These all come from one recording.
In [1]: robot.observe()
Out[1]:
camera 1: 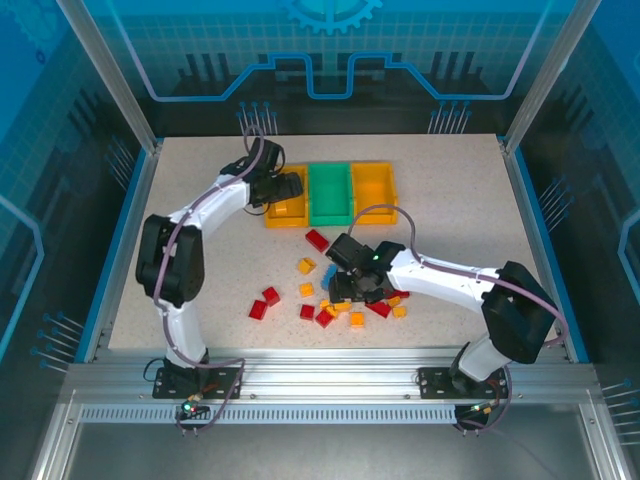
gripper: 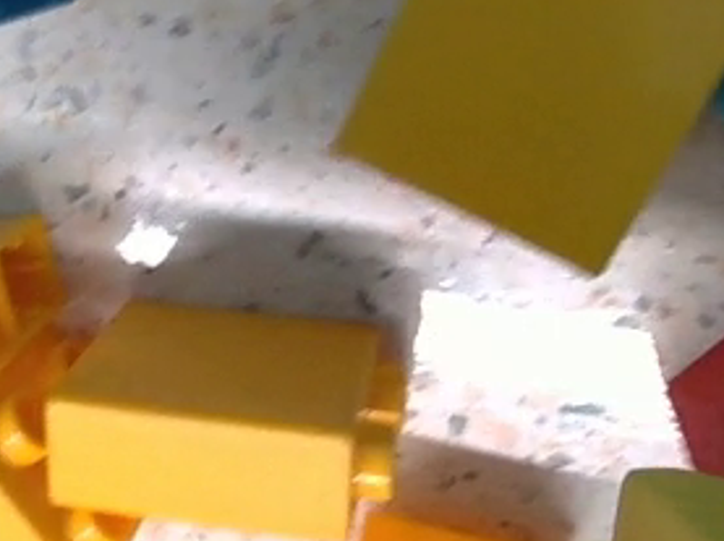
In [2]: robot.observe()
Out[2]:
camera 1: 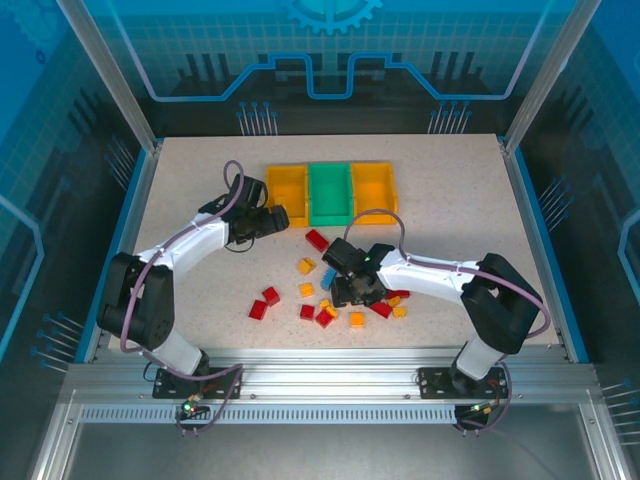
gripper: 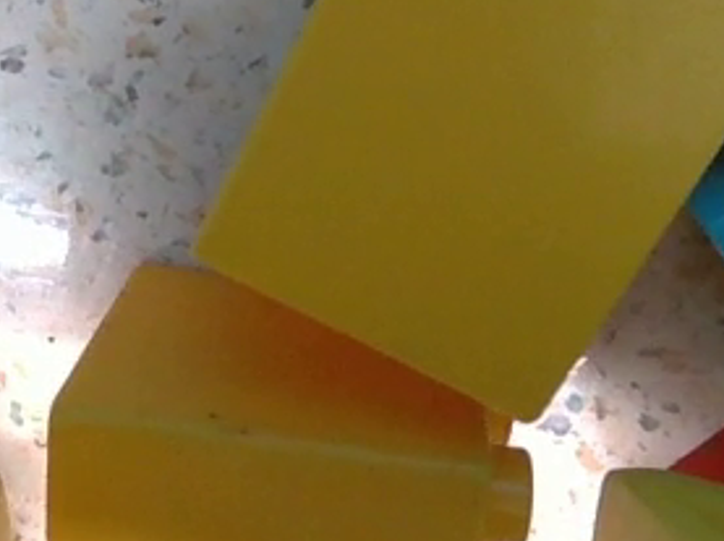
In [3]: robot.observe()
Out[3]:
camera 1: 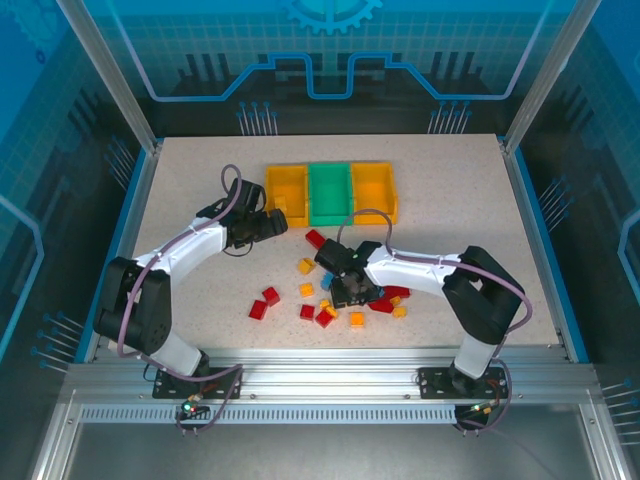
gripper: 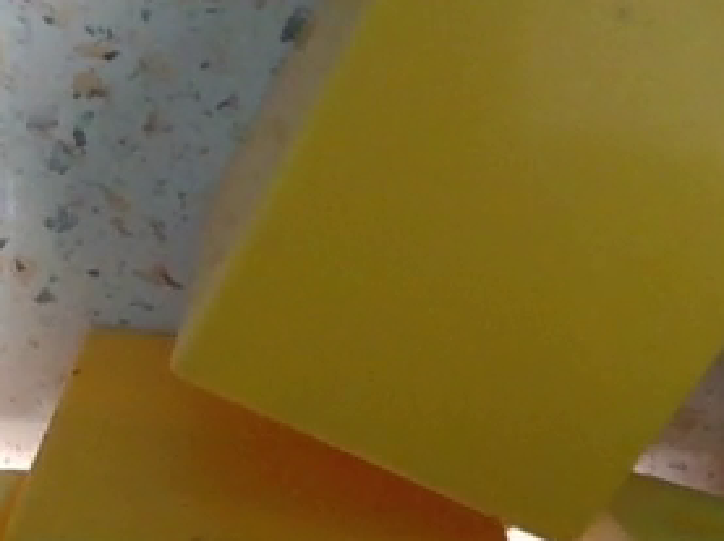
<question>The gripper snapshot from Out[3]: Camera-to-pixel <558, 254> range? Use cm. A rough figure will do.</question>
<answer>7cm.</answer>
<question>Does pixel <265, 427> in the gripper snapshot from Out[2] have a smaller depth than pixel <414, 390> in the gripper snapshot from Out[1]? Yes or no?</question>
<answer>Yes.</answer>
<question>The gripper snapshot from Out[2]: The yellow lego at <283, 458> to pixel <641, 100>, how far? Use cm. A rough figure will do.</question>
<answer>4cm.</answer>
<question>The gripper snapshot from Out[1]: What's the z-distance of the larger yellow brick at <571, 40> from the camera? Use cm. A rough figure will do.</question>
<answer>10cm.</answer>
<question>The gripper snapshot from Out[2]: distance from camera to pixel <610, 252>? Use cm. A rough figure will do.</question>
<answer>8cm.</answer>
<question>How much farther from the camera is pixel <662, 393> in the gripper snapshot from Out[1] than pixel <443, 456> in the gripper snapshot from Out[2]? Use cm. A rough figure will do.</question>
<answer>6cm.</answer>
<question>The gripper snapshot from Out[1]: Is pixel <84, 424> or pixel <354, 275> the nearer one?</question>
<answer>Pixel <84, 424>.</answer>
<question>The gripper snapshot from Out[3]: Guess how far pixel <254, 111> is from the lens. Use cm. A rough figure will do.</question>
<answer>9cm.</answer>
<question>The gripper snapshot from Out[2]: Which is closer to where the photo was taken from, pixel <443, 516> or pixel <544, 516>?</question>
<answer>Pixel <443, 516>.</answer>
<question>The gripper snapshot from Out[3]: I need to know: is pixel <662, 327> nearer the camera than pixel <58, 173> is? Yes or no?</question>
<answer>Yes.</answer>
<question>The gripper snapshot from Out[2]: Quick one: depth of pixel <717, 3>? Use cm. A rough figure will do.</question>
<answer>7cm.</answer>
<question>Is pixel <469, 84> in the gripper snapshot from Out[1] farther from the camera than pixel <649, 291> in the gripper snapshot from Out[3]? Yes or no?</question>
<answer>Yes.</answer>
